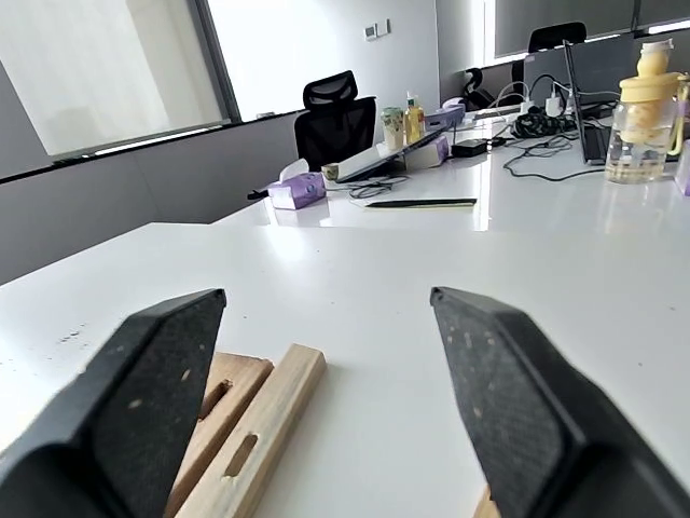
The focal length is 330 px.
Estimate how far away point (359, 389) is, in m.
0.273
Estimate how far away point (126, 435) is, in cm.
6.0
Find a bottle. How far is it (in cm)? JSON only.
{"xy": [646, 91], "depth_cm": 46.7}
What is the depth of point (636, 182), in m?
0.521
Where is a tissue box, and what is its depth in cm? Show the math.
Pixel: (297, 191)
Endpoints: (270, 201), (323, 183)
Size in the image = √((323 - 270)² + (201 - 183)²) = 56 px
Real size ≈ 14.1 cm
Distance from the camera = focal length · real size / size in the image = 330 · 14.1 / 56 = 83.1 cm
